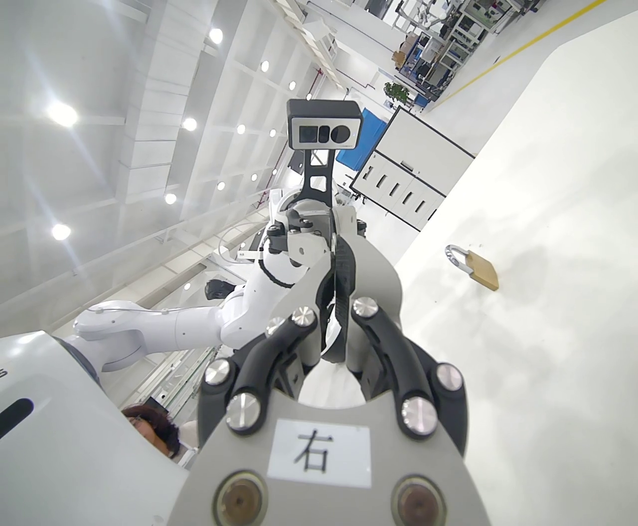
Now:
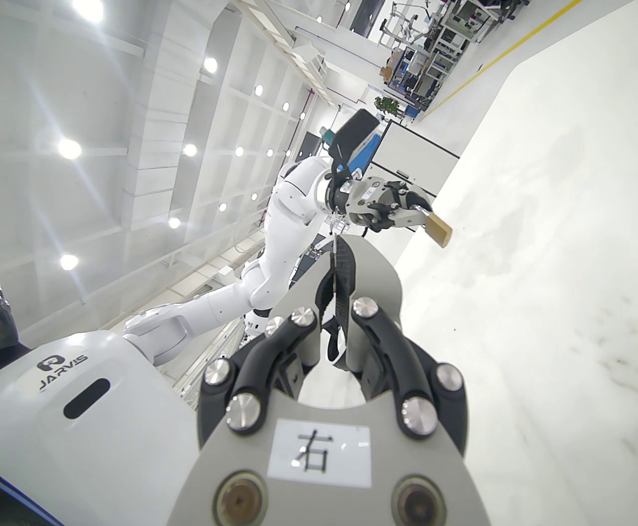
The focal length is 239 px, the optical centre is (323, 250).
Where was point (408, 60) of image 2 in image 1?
[423, 46]
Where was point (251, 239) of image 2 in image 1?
[249, 221]
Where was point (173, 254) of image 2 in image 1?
[168, 230]
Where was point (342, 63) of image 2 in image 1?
[353, 43]
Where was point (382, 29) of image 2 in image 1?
[397, 11]
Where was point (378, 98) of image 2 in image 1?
[387, 84]
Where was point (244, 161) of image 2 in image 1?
[245, 140]
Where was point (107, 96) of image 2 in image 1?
[104, 62]
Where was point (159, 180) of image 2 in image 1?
[155, 154]
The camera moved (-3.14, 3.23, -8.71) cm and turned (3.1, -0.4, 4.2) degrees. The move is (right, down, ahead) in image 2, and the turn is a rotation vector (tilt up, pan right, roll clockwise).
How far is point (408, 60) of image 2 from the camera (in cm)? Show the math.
Same point in image 1: (423, 46)
Lens distortion: too large to triangulate
Depth by eye ≈ 521.7 cm
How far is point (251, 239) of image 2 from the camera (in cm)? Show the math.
Same point in image 1: (249, 221)
Lens distortion: small
Corrected for the turn = (249, 221) rotated by (-3.1, 0.4, -4.2) degrees = (250, 239)
Parallax in x = 250 - 251 = -1 px, too small to triangulate
Depth by eye ≈ 706.7 cm
